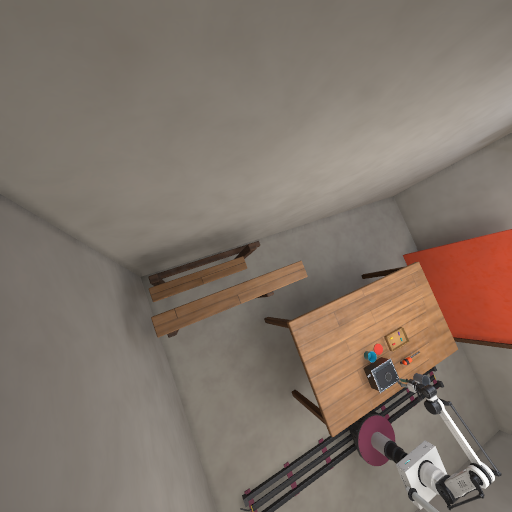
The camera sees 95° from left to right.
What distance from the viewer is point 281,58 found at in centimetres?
54.6

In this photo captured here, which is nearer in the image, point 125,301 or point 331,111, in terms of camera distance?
point 331,111

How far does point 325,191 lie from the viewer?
1.86 metres

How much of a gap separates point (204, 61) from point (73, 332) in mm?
851

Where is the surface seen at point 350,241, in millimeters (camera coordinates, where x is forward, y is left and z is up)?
(3241, -1301, 200)

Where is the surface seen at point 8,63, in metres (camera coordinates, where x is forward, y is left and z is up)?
(0.372, 0.391, 0.304)

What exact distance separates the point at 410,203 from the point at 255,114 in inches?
139.64

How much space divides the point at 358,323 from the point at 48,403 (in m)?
2.12

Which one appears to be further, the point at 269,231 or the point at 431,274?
the point at 431,274

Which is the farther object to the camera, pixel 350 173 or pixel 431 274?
pixel 431 274

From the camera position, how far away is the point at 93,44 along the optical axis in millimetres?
389

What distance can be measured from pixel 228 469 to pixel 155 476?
1.72 meters

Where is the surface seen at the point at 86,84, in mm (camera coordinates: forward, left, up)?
(444, 320, 324)

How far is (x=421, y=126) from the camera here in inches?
50.24

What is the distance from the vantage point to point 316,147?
1.05 meters

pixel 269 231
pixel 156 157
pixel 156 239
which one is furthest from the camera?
pixel 269 231

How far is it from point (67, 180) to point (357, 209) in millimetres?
3399

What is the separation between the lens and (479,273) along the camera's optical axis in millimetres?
2628

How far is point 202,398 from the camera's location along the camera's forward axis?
7.783ft

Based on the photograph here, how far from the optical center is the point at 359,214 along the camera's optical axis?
3377mm

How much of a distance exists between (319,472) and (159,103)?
11.173ft

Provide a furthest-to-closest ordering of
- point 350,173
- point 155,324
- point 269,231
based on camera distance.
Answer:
point 269,231, point 350,173, point 155,324

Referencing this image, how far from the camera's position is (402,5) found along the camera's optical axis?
0.53 metres
